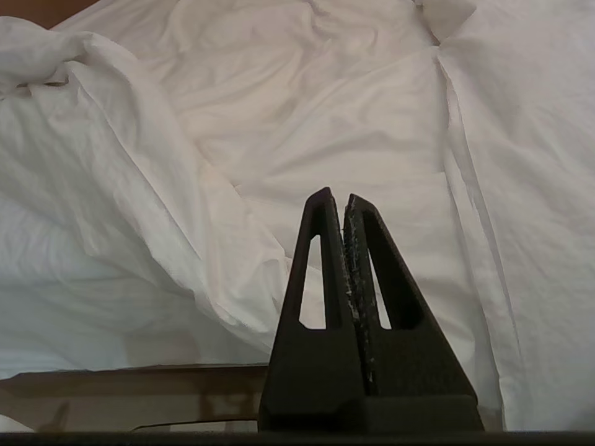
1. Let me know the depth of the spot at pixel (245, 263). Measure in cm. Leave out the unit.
44.8
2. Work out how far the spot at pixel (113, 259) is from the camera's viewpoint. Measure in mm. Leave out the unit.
545
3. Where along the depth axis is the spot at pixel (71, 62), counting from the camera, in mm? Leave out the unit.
728
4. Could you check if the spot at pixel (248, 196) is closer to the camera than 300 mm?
no
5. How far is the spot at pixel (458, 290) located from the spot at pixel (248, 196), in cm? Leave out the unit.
27.9
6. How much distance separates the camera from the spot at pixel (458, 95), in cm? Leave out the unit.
51.8
